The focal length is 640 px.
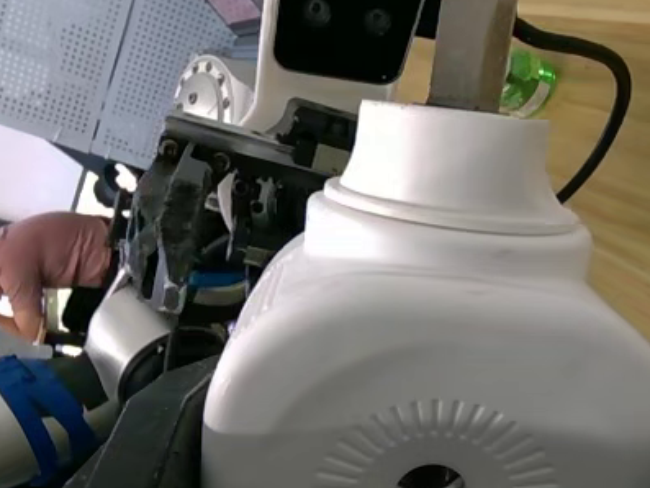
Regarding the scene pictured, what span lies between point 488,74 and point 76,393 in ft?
0.96

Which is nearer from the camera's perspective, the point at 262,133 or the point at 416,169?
the point at 416,169

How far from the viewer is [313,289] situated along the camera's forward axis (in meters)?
0.07

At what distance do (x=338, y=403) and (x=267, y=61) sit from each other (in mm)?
147

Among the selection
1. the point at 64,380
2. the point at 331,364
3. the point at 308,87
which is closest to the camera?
the point at 331,364

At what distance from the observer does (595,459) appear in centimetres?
6.9

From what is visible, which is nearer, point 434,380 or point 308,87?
point 434,380

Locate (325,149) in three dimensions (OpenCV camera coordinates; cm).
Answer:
(0.0, -2.6, 18.2)

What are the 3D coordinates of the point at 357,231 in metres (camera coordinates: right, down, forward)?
(0.004, -0.001, 0.075)

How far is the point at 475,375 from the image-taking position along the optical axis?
6.8cm

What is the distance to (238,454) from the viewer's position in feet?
0.23

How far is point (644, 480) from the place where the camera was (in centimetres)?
6.9

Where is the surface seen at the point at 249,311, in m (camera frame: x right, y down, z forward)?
(-0.010, 0.009, 0.085)

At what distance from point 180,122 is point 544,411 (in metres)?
0.13

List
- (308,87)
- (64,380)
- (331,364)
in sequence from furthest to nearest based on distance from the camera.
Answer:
(64,380)
(308,87)
(331,364)

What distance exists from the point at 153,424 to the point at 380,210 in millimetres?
36

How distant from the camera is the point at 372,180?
0.08 metres

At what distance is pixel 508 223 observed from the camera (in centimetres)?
7.1

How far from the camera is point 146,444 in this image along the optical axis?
71 mm

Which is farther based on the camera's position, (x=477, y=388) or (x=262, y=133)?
(x=262, y=133)

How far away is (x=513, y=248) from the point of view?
7.1 centimetres

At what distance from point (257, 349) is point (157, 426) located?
0.054 feet
